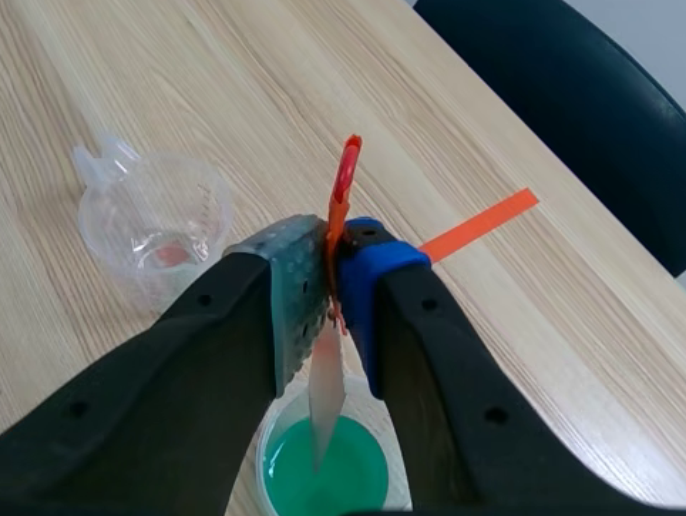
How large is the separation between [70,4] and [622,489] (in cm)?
66.4

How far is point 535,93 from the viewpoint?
594 millimetres

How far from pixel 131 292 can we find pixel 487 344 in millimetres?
275

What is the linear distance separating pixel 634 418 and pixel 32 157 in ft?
1.763

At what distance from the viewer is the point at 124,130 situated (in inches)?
19.60

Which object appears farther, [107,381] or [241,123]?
[241,123]

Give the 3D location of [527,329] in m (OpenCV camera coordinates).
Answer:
(0.156, 0.061, 0.465)

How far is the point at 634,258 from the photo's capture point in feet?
1.698

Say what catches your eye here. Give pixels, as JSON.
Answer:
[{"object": "sheet", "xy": [323, 405]}, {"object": "green beaker", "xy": [336, 485]}, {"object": "clip", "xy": [345, 184]}]

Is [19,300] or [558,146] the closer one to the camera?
[19,300]

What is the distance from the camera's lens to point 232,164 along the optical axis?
49.9 cm

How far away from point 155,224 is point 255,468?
0.670 feet

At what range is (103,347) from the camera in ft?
1.329

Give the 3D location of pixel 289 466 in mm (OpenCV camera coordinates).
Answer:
(-34, 134, 371)

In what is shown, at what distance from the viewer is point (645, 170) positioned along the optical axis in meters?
0.534

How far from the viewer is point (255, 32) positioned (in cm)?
58.5

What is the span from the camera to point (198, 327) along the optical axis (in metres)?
0.084

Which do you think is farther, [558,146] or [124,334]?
[558,146]
